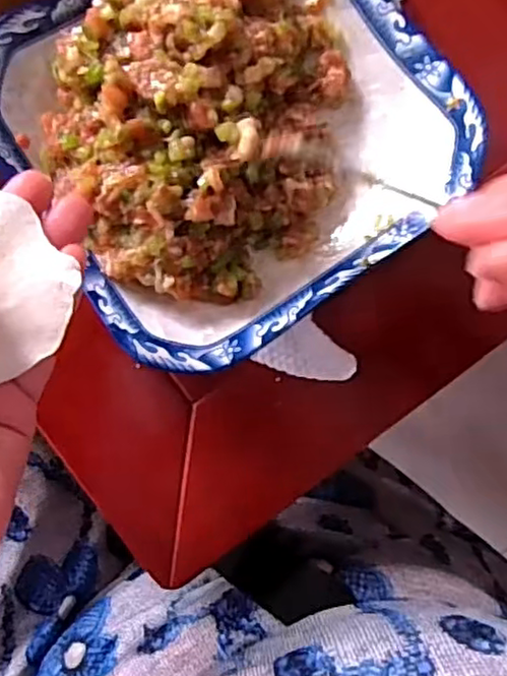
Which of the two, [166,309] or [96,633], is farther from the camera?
[96,633]

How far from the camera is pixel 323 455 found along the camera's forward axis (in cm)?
32.8

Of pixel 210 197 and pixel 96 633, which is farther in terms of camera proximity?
pixel 96 633

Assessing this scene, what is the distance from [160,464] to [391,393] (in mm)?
116

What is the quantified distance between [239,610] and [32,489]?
0.16m

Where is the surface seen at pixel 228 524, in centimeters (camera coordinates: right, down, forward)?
(-1.3, 9.0, 32.3)

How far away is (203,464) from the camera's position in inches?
12.70

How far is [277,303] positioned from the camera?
1.001ft

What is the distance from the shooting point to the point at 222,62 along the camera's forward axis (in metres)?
0.28

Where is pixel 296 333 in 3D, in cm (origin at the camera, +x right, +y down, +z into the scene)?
(1.9, -0.2, 32.1)

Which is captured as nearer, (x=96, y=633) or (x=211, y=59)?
(x=211, y=59)

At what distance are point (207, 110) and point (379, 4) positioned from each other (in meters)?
0.10

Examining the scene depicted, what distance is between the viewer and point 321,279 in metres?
0.30

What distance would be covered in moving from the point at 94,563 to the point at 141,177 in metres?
0.27

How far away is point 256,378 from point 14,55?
0.18 m

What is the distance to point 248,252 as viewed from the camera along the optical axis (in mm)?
316

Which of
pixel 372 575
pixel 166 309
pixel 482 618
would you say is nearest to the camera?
pixel 482 618

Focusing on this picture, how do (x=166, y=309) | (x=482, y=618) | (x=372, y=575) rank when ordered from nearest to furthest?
(x=482, y=618) < (x=166, y=309) < (x=372, y=575)

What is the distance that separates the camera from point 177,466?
324 mm

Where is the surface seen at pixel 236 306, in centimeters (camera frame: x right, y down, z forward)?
(-0.9, -1.4, 30.6)

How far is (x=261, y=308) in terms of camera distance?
0.996 ft

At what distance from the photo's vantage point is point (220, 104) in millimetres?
286

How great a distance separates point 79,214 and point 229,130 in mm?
74
